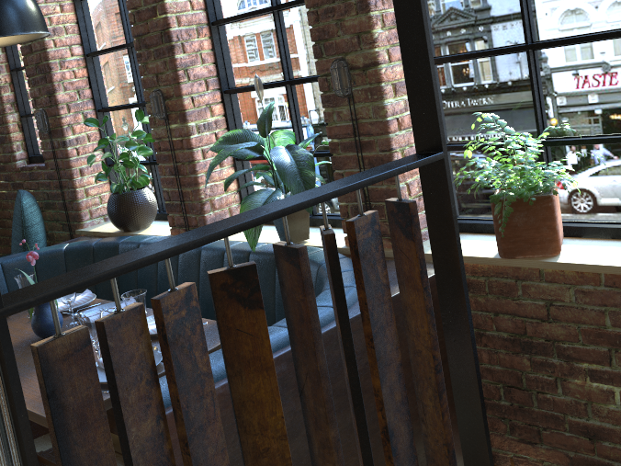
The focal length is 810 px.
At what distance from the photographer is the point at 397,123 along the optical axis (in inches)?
120

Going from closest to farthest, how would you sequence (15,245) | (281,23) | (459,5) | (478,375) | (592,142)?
(478,375) → (592,142) → (459,5) → (281,23) → (15,245)

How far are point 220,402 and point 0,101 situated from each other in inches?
146

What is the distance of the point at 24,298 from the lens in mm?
766

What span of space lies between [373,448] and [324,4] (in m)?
1.61

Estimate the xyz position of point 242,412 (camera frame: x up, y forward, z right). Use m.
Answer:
(-0.22, 1.00, -0.08)

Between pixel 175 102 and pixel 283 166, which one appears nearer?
pixel 283 166

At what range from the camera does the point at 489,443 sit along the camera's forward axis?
134cm

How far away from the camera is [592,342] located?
2.69 m

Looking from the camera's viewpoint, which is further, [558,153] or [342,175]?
[342,175]

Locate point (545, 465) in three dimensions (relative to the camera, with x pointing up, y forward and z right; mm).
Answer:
(-806, 2970, 817)

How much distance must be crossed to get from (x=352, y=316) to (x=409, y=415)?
4.39 ft

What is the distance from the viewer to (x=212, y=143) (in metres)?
3.97

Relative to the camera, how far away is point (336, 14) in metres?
3.02

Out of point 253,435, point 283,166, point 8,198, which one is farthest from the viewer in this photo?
point 8,198

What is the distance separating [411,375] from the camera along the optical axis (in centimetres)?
277

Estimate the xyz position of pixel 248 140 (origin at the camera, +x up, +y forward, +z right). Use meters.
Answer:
(0.41, 3.55, -0.27)

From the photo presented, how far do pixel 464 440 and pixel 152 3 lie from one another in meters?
2.98

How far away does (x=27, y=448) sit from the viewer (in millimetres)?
771

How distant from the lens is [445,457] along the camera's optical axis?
4.15 feet

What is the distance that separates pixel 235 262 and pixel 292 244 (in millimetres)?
2551

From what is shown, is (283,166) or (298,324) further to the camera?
(283,166)

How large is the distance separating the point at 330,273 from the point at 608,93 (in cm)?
196
